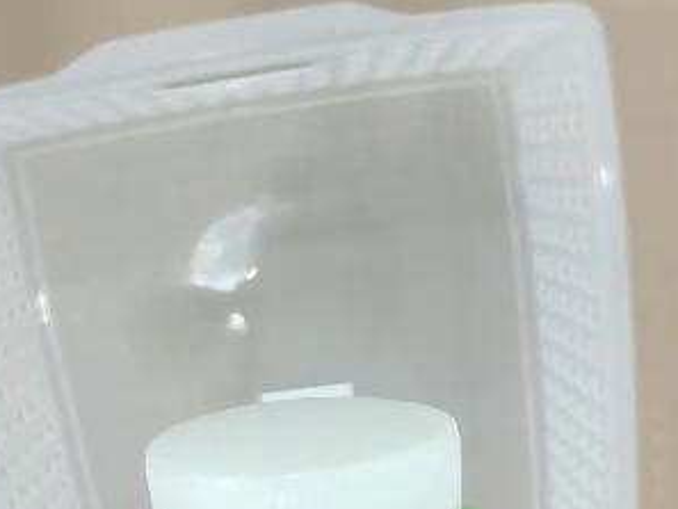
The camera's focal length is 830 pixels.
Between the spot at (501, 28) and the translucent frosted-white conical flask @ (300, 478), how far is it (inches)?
6.5 inches
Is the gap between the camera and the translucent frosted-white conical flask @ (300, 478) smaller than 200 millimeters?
Yes
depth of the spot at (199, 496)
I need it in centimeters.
11.9 centimeters
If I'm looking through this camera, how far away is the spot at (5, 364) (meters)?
0.272 meters
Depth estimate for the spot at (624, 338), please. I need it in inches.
9.7 inches
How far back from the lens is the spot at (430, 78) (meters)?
0.306 meters
